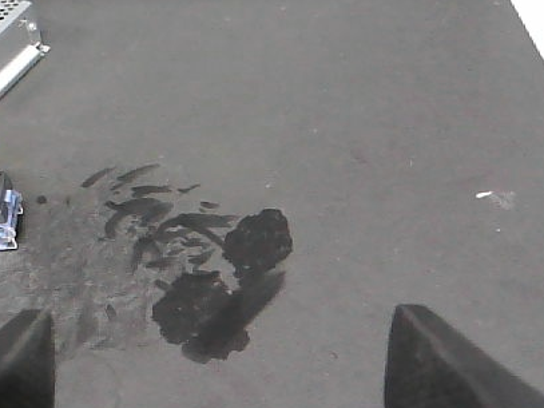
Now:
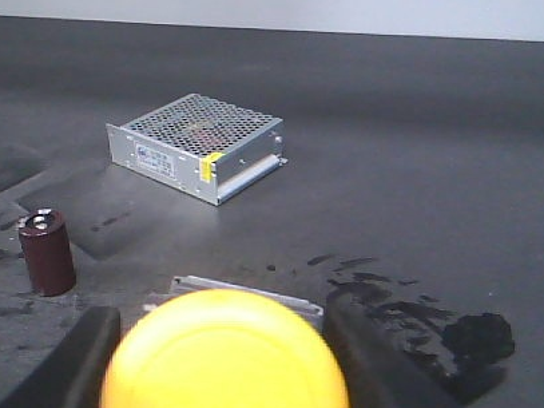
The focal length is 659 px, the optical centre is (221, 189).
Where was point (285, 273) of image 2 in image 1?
[58, 204]
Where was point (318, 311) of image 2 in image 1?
[97, 246]
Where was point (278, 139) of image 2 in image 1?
[32, 27]
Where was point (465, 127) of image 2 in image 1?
out of view
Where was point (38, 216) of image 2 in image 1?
out of view
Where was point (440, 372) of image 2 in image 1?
[222, 291]
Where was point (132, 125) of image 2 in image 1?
out of view
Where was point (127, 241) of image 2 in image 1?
out of view
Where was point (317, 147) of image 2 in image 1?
[82, 24]
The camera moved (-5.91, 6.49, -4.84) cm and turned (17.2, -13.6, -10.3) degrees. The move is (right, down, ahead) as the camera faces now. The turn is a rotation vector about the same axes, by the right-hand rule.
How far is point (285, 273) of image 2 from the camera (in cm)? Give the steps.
Same point in image 1: (58, 204)
Lens distortion: small
Corrected for the turn = (58, 204) rotated by (-17.2, 13.6, 10.3) degrees = (196, 389)
Shift in y = 389 - 273 = 116 px
Pixels from centre = 389 - 189 = 200 px
Depth = (focal length * move down - pixels from centre * move ahead) / shift = (659 * 6.49 - 200 * (-4.84)) / 116 = (4276.91 - (-968)) / 116 = 5244.91 / 116 = 45.2 cm
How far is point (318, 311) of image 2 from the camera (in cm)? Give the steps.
Same point in image 1: (97, 246)
Lens distortion: small
Corrected for the turn = (97, 246) rotated by (-17.2, 13.6, 10.3) degrees = (225, 443)
Shift in y = 443 - 311 = 132 px
Pixels from centre = 443 - 189 = 254 px
Depth = (focal length * move down - pixels from centre * move ahead) / shift = (659 * 6.49 - 254 * (-4.84)) / 132 = (4276.91 - (-1229.36)) / 132 = 5506.27 / 132 = 41.7 cm
